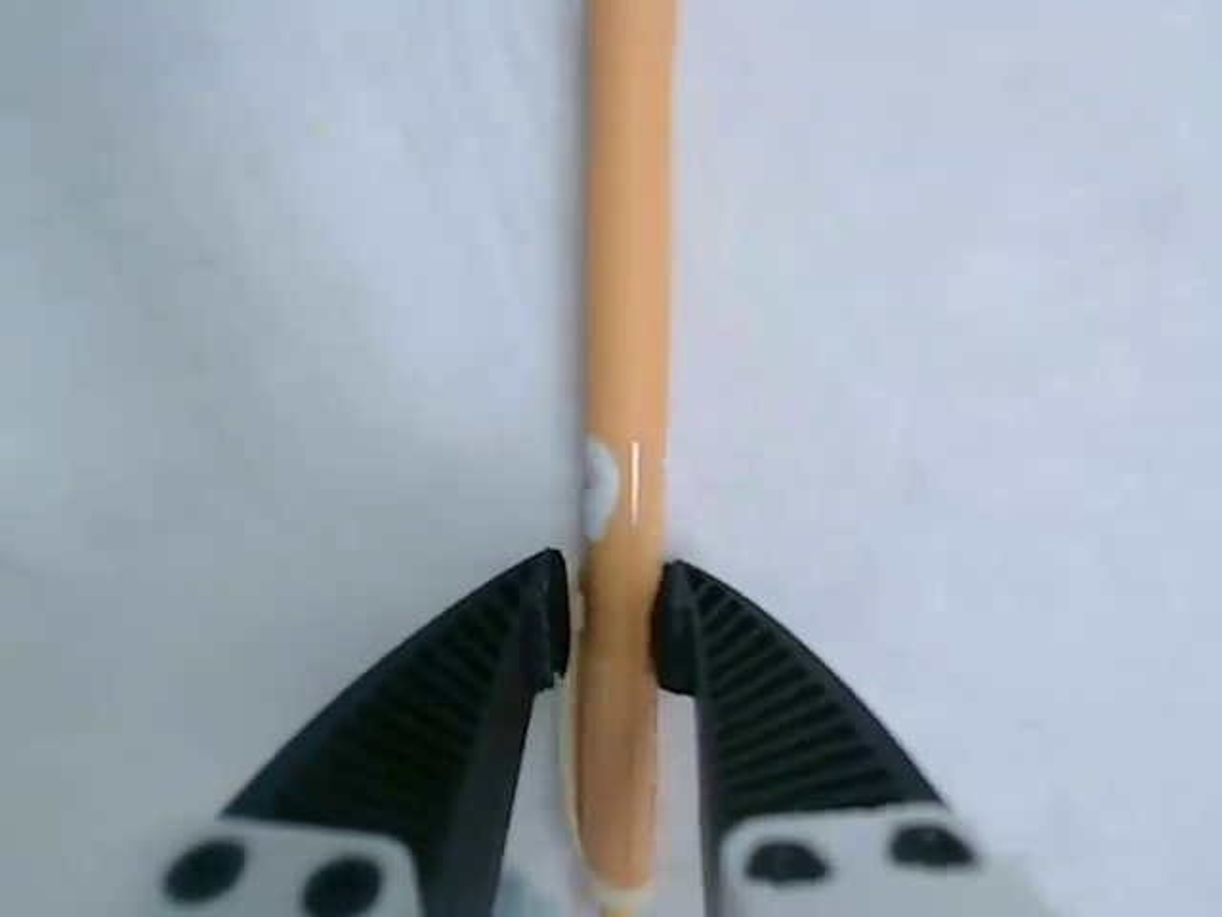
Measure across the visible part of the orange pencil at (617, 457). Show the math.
Real size ≈ 1.3 cm
Edges: (587, 457), (665, 459)
Size in the image = √((665 − 587)² + (459 − 457)²) = 78 px
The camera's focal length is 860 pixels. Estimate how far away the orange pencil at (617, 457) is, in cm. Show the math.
Depth = focal length × real size ÷ size in the image = 860 × 1.3 ÷ 78 = 14.3 cm
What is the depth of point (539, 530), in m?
0.150
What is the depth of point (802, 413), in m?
0.150
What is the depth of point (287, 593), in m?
0.154
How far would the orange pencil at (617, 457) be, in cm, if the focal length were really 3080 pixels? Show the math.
Depth = focal length × real size ÷ size in the image = 3080 × 1.3 ÷ 78 = 51.3 cm
